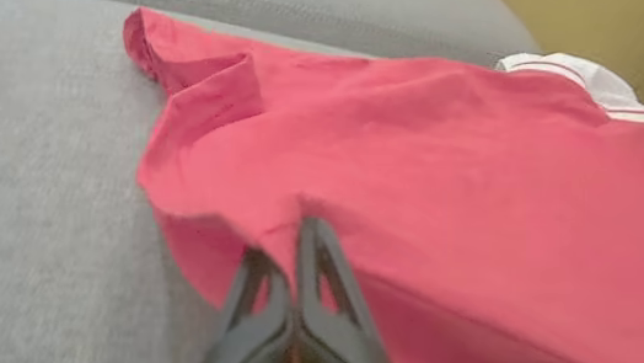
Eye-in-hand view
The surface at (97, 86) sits 29 centimetres from the camera.
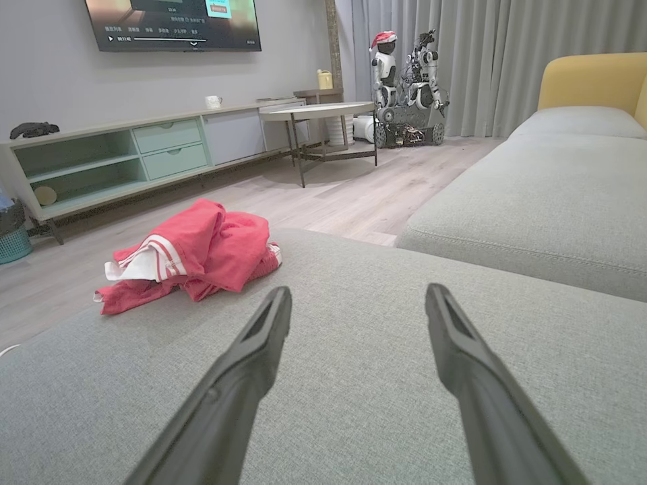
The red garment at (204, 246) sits 38 centimetres from the camera.
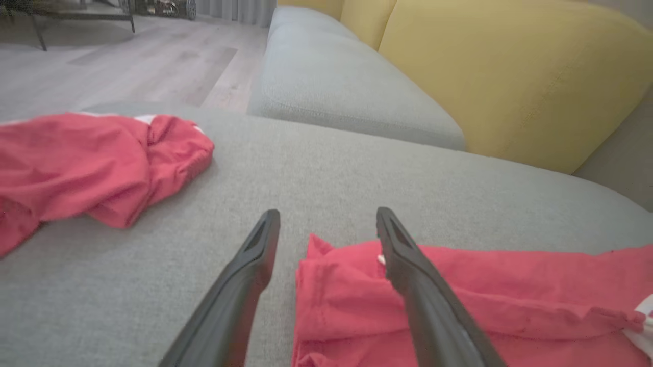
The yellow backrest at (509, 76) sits 60 centimetres from the camera.
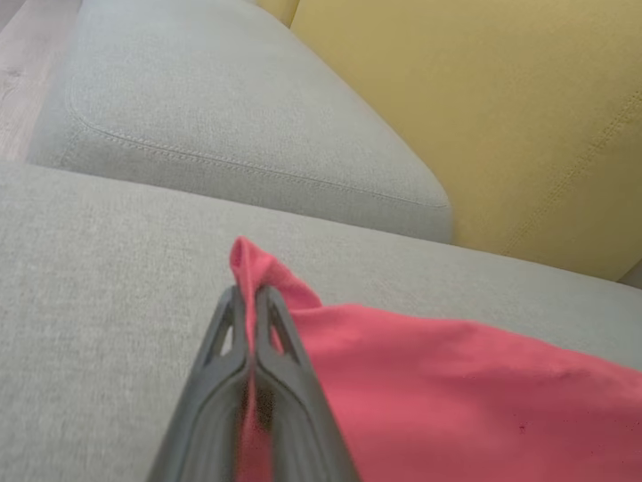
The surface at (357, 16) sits 108 centimetres from the camera.
